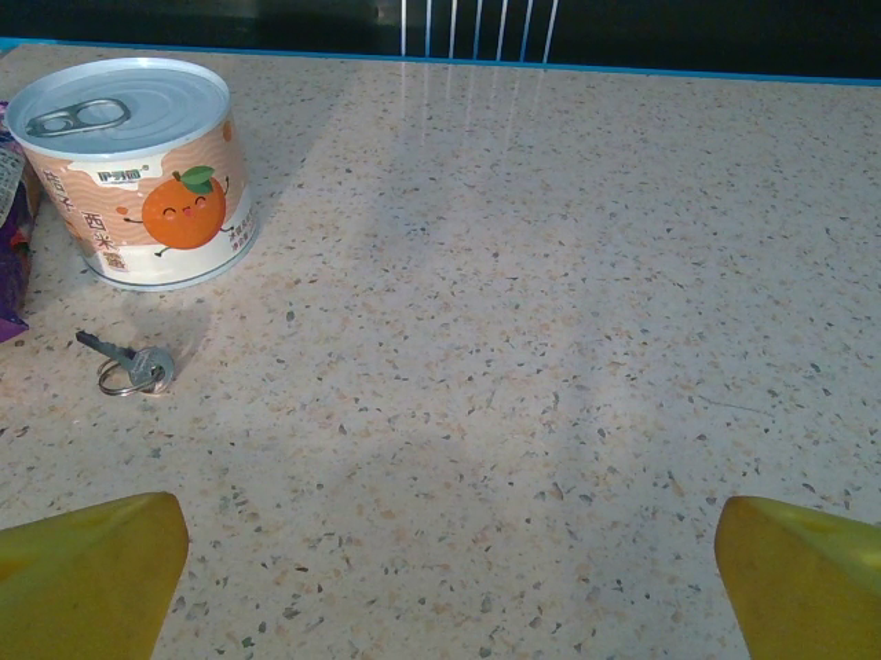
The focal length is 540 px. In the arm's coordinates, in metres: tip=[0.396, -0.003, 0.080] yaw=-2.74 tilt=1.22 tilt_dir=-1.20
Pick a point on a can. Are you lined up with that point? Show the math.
Can: at (139, 171)
Going straight down, the gripper lands at: (428, 629)
Error right in the picture ≈ -0.104 m
Error up in the picture ≈ 0.123 m
Picture right, in the arm's axes = (cos(yaw), sin(yaw)) = (cos(-2.74), sin(-2.74)) = (-0.920, -0.391)
Picture up, in the arm's axes = (-sin(yaw), cos(yaw)) = (0.391, -0.920)
Move = error right · picture right + error up · picture up = -0.104 · (-0.920, -0.391) + 0.123 · (0.391, -0.920) = (0.144, -0.072) m
Goal = tip + move = (0.396, -0.003) + (0.144, -0.072) = (0.540, -0.075) m
Distance to move = √(0.144² + (-0.072)²) = 0.161 m
Lined up (within 0.02 m)? 0.161 ≥ 0.02, so no
